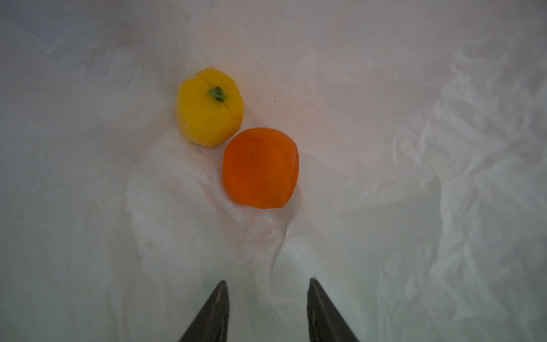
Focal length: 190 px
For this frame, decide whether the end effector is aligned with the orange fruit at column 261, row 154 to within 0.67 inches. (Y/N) N.
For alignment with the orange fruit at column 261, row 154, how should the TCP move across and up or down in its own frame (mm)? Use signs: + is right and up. [-8, 31]
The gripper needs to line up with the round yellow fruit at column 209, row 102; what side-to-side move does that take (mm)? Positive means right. -55
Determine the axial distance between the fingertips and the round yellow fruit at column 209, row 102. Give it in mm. 120
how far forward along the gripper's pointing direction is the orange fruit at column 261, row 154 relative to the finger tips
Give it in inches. 3.7
